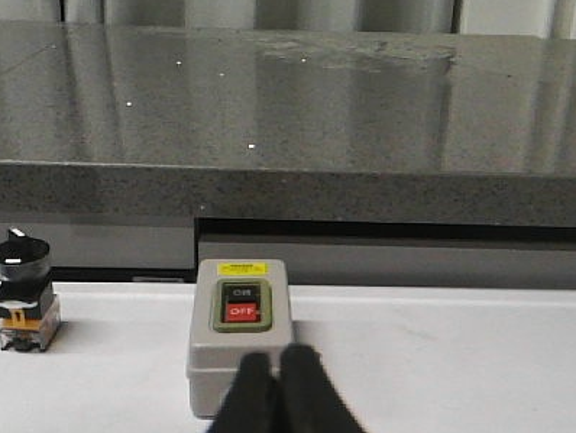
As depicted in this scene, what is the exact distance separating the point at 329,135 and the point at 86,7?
2.062 ft

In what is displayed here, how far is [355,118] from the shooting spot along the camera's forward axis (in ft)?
2.073

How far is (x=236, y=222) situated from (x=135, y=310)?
0.100m

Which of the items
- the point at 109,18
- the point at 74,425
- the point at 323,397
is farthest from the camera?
the point at 109,18

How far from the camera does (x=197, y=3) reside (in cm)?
111.7

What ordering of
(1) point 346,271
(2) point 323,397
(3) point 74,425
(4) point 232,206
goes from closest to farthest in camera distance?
(2) point 323,397, (3) point 74,425, (4) point 232,206, (1) point 346,271

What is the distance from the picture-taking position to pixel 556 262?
545 mm

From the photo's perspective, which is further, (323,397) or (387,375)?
(387,375)

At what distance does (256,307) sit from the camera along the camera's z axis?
41.2 centimetres

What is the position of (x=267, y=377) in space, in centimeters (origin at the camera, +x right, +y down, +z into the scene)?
(-0.3, 2.3, 10.0)

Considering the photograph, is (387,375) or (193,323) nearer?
(193,323)

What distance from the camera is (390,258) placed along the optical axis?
54.0 centimetres

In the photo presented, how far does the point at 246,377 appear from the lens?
0.101 m

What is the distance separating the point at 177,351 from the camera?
46.0 cm

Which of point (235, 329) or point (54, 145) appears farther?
point (54, 145)

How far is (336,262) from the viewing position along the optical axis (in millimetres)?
541

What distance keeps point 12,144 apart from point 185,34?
0.528 m

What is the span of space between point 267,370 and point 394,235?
444 millimetres

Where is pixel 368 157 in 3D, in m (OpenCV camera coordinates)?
(0.059, -0.044, 0.529)

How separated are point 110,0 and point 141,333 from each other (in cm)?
72.1

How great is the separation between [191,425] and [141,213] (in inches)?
6.67

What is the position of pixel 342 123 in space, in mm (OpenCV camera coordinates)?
(46, -79, 610)

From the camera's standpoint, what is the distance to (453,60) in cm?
88.1
